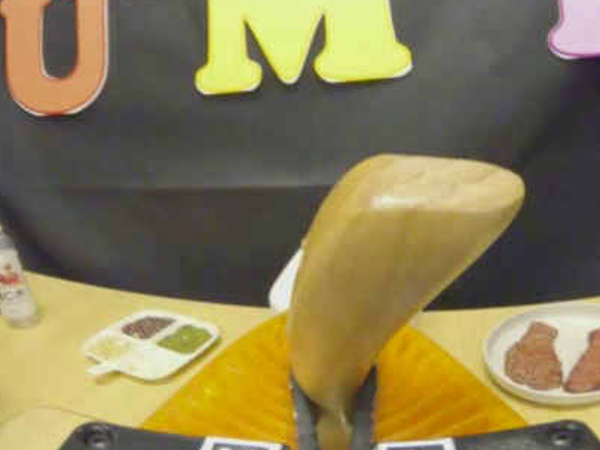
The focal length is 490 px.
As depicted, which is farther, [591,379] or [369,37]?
[369,37]

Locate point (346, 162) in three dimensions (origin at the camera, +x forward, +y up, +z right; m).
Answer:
(0.728, 0.108, 0.072)

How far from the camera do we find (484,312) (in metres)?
0.639

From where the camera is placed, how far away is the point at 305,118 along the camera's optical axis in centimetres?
72.7

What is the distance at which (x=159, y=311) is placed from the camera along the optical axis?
729 millimetres

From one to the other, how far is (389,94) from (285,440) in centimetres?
66.3

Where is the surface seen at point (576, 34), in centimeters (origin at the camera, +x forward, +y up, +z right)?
(56.1, 29.4, 40.7)

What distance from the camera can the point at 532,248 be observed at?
694 mm

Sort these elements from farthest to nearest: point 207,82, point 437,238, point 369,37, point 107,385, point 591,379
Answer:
point 207,82
point 369,37
point 107,385
point 591,379
point 437,238

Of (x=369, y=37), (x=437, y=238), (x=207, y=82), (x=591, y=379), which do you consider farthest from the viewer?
(x=207, y=82)

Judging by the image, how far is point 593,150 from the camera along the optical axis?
617 millimetres

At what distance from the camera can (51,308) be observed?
74.9 cm

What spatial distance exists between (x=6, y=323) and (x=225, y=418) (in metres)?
0.752

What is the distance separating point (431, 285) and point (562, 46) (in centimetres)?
67.1

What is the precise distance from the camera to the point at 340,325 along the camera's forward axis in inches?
3.74

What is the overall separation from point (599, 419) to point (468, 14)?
2.083 ft

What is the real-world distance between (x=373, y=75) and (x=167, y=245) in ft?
1.620

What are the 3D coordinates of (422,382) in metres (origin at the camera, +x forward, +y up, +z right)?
(0.110, -0.045, 0.029)

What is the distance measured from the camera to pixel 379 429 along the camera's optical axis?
94 mm

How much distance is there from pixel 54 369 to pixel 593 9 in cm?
96.0

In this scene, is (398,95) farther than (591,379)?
Yes

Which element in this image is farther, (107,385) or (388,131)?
(388,131)

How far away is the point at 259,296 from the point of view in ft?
2.755
